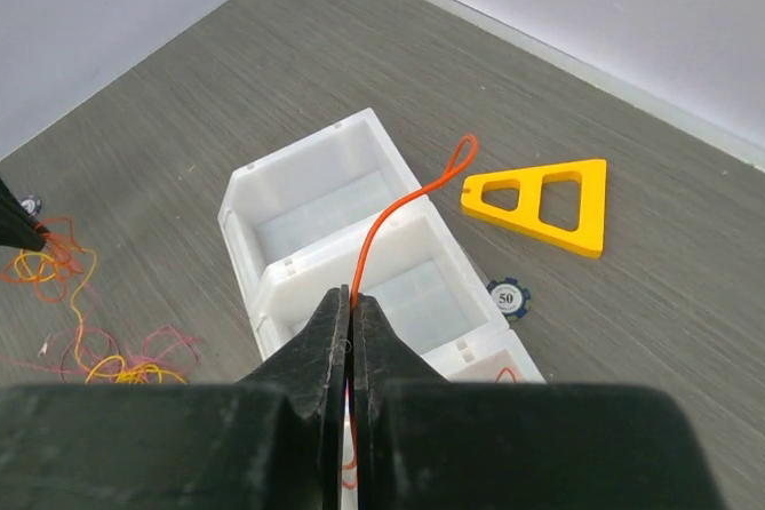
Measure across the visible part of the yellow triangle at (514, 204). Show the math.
True span ≈ 12.3 cm
Edge pixels: (461, 203), (603, 208)
Apparent span = √((603 − 461)² + (208 − 203)²) = 142 px
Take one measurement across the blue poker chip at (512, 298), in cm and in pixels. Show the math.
True span ≈ 3.5 cm
Edge pixels: (499, 280), (524, 314)
Apparent span = √((524 − 499)² + (314 − 280)²) = 42 px
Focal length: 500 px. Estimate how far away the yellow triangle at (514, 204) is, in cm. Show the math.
Depth = focal length × true span ÷ apparent span = 500 × 12.3 ÷ 142 = 43.3 cm
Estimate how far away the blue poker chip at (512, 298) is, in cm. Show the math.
Depth = focal length × true span ÷ apparent span = 500 × 3.5 ÷ 42 = 41.7 cm
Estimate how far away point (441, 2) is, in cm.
63.3
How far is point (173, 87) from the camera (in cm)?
66.5
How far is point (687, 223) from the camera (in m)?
0.423
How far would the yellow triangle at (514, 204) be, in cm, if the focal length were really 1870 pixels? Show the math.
Depth = focal length × true span ÷ apparent span = 1870 × 12.3 ÷ 142 = 162.0 cm
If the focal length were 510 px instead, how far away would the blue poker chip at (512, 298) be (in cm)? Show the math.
Depth = focal length × true span ÷ apparent span = 510 × 3.5 ÷ 42 = 42.5 cm
